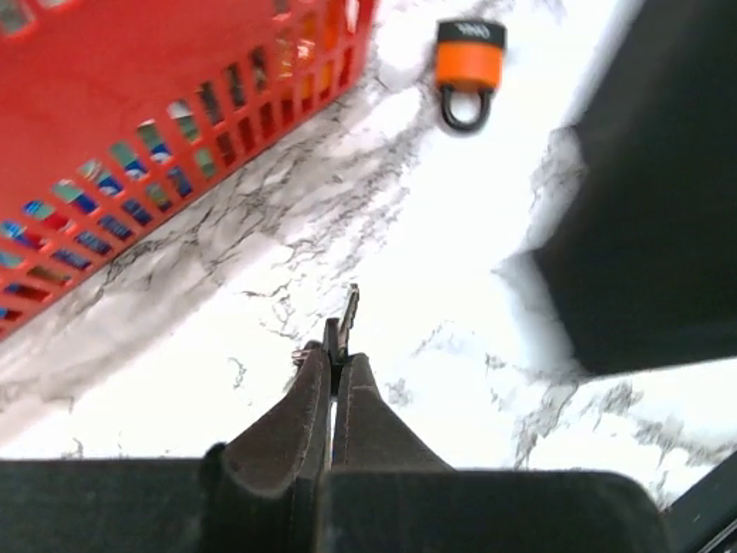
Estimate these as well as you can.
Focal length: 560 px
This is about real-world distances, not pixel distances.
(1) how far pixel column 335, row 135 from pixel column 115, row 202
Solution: approx. 14.9cm
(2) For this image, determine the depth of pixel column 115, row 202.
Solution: approx. 28.2cm
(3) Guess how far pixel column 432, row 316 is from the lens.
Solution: approx. 33.7cm
